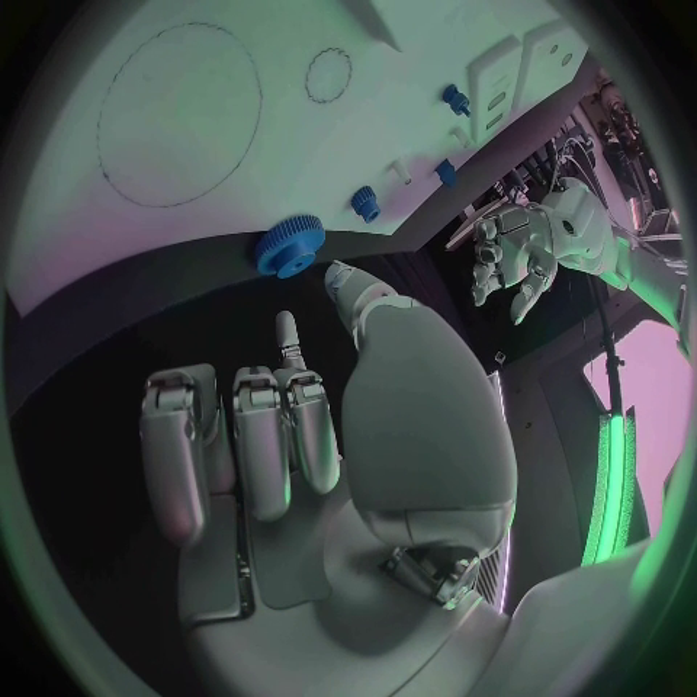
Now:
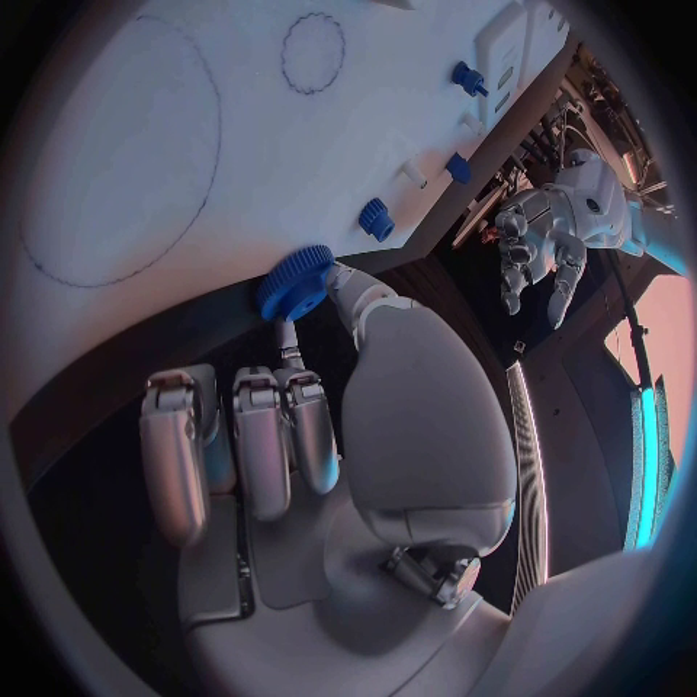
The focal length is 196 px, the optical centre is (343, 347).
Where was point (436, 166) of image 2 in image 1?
[425, 168]
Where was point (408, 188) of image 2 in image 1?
[396, 182]
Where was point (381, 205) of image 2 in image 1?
[371, 192]
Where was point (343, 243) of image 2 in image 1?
[335, 218]
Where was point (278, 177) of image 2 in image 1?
[290, 159]
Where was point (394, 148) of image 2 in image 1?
[385, 148]
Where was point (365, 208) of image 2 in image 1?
[357, 192]
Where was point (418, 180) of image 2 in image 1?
[404, 177]
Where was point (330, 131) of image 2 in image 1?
[333, 130]
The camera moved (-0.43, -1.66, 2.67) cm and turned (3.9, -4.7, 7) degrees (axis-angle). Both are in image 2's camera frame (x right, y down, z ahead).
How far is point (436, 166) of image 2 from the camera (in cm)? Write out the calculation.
Same point in image 1: (425, 168)
Lens distortion: too large to triangulate
Depth by eye ≈ 14.3 cm
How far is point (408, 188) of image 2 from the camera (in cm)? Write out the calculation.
Same point in image 1: (396, 182)
Lens distortion: too large to triangulate
Depth by eye ≈ 14.6 cm
